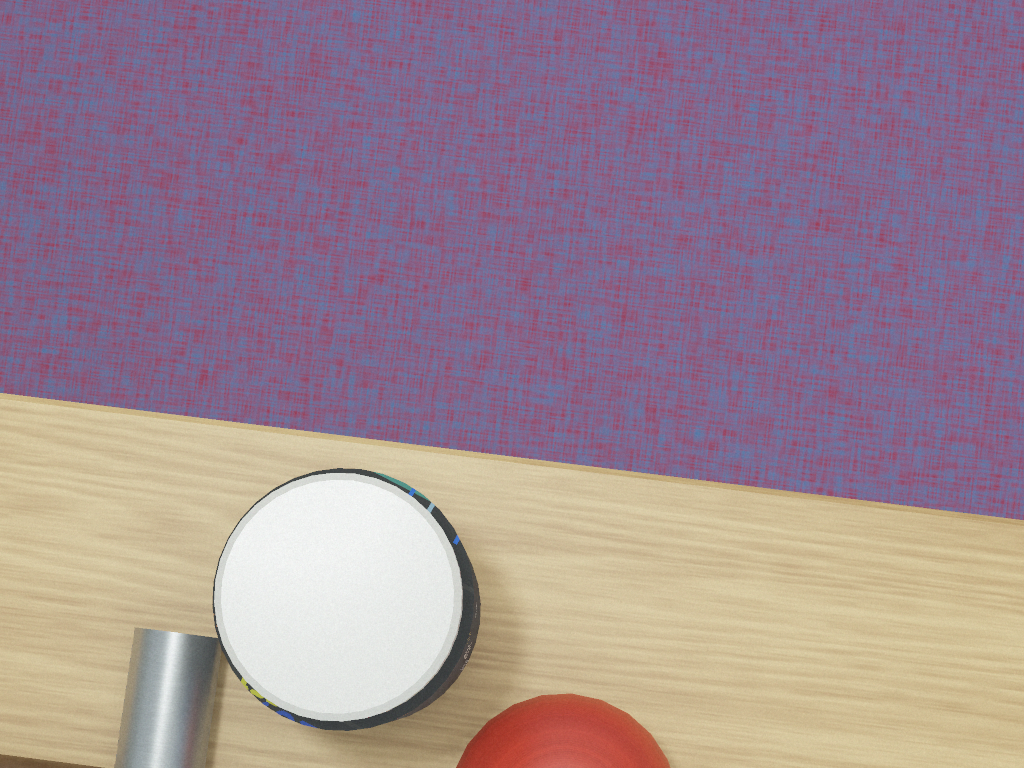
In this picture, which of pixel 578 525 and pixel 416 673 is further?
pixel 578 525

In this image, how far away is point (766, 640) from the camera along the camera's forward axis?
0.75 m

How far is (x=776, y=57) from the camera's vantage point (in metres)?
1.39

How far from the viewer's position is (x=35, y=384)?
1.37 metres

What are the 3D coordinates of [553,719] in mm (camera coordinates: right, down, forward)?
(12, 95, 696)

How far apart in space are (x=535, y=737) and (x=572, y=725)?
0.01 metres

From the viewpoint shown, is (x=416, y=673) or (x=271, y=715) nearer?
(x=416, y=673)

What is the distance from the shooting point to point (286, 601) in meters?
0.63

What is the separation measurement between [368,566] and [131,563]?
14.5 centimetres

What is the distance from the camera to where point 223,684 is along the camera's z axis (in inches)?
29.47

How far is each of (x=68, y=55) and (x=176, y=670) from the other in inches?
29.23

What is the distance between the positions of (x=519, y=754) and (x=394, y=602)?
0.08 metres

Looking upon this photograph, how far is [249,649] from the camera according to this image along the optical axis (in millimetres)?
629

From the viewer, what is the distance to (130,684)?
0.73m

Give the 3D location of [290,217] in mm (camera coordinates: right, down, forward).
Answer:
(-125, -94, 1384)

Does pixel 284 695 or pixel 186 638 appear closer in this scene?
pixel 284 695

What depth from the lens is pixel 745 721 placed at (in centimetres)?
74.6

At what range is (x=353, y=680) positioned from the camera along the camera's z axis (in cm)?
62.8

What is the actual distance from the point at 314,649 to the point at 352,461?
13.5cm

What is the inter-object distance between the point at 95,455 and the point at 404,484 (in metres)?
0.14

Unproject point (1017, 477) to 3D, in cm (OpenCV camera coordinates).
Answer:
(28.1, 5.2, 136.4)
